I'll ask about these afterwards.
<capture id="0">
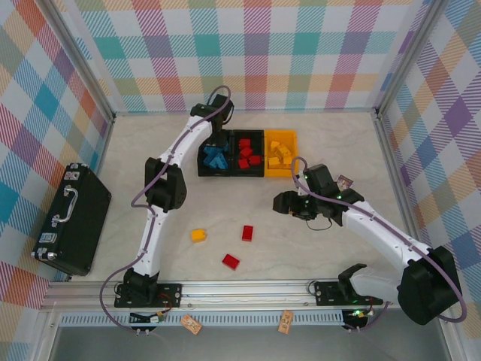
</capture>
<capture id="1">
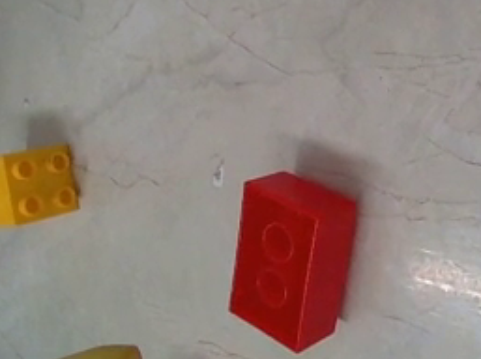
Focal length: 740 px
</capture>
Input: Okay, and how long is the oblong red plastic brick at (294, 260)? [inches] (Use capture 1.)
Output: 2.1 in
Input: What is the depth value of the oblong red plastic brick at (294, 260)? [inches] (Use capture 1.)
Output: 9.0 in
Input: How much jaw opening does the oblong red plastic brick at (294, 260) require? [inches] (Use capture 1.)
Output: 1.5 in
